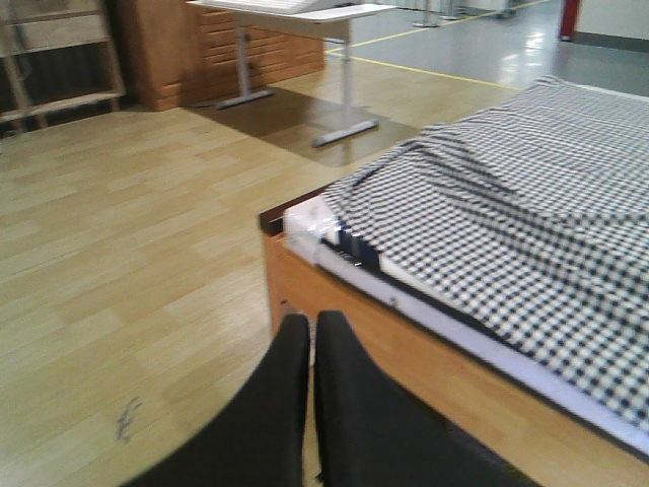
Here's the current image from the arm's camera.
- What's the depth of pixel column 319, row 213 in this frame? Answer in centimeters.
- Around 106 cm.
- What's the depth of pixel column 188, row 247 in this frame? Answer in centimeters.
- Around 194 cm.
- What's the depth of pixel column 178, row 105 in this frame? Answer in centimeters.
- Around 352 cm.
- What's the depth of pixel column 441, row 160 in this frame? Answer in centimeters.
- Around 126 cm.
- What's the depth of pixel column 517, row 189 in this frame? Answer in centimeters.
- Around 110 cm.
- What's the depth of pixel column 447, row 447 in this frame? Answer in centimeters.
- Around 7 cm.
